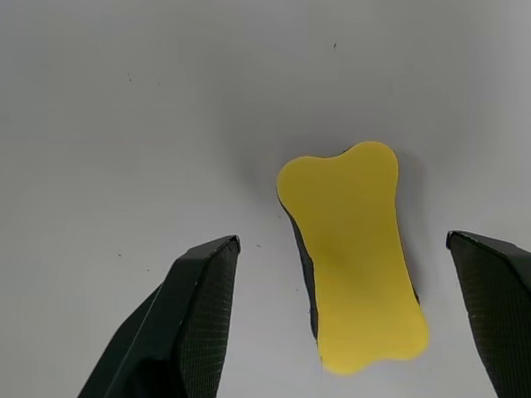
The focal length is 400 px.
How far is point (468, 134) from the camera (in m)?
0.13
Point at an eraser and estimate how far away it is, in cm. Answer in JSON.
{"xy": [352, 256], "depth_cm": 12.1}
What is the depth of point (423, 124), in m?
0.12
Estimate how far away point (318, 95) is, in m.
0.12
